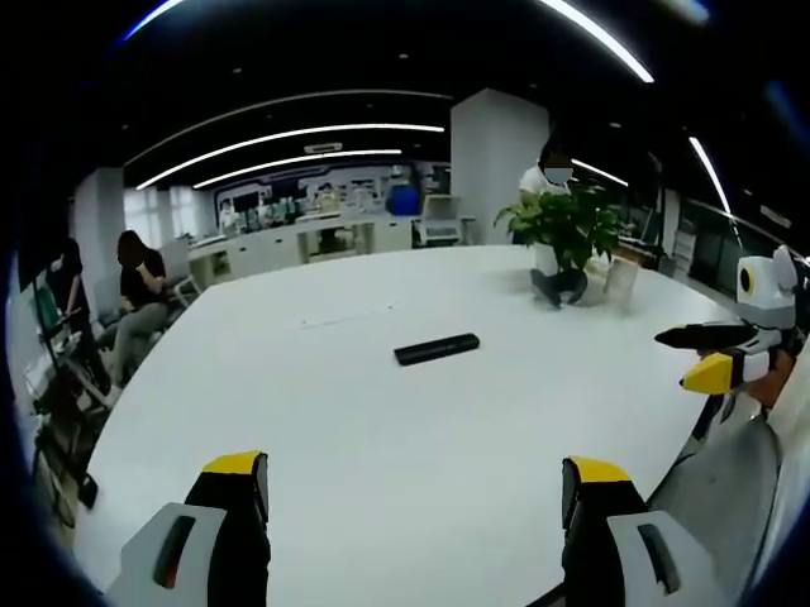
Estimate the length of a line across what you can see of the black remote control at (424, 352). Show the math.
Actual size ≈ 14.7 cm
Endpoints: (395, 359), (479, 340)
Apparent size = √((479 - 395)² + (359 - 340)²) = 86 px
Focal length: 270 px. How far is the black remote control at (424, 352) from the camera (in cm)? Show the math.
Distance = focal length × actual size / apparent size = 270 × 14.7 / 86 = 46.2 cm
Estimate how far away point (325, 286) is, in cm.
74.8
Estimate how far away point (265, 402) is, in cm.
33.3
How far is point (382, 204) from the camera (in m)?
3.148
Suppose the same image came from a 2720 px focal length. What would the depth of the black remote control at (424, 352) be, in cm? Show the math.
Distance = focal length × actual size / apparent size = 2720 × 14.7 / 86 = 464.9 cm
